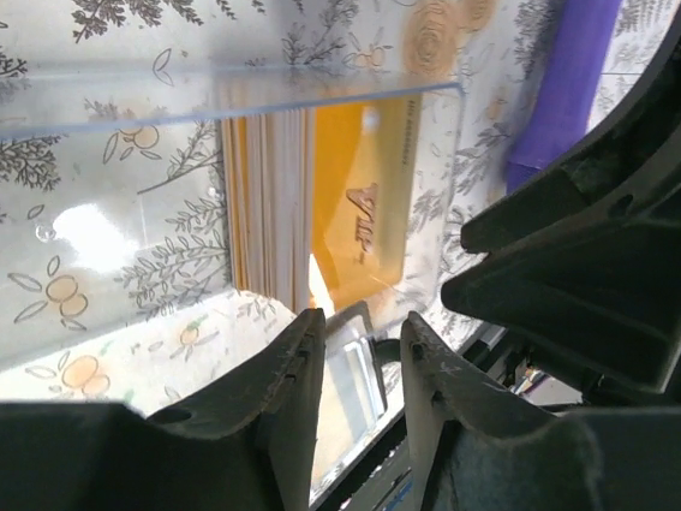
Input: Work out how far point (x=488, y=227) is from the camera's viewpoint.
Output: Looks like 0.220 m.
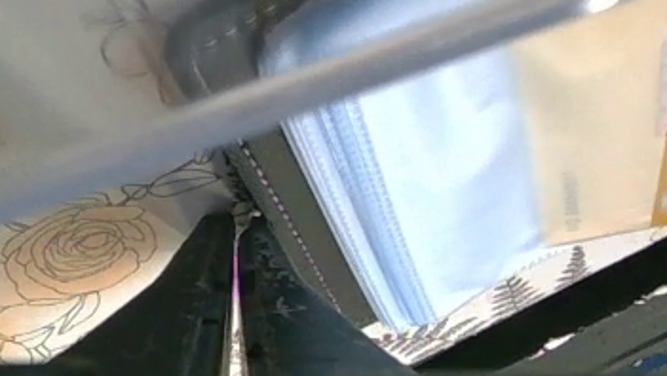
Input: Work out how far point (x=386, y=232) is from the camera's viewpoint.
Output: Looks like 0.156 m.
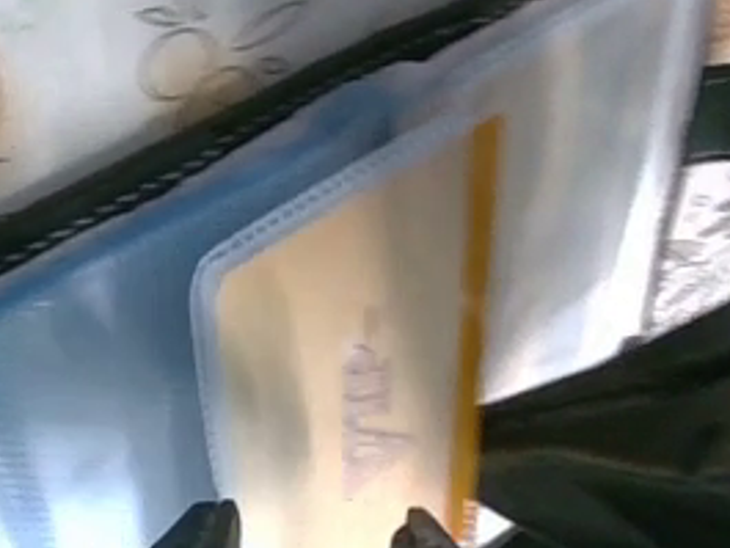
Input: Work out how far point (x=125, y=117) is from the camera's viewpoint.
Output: Looks like 0.138 m.
